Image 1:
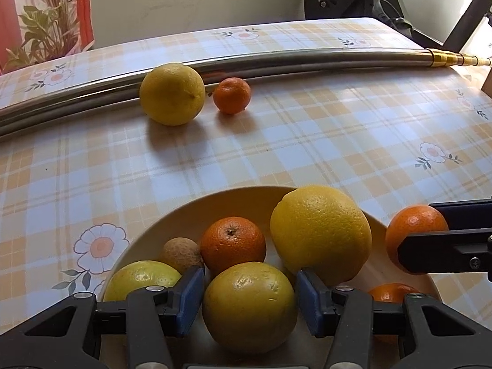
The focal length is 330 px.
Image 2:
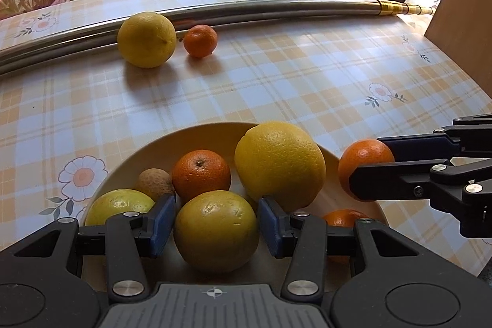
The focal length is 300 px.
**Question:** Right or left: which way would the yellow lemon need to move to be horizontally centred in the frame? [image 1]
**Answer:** right

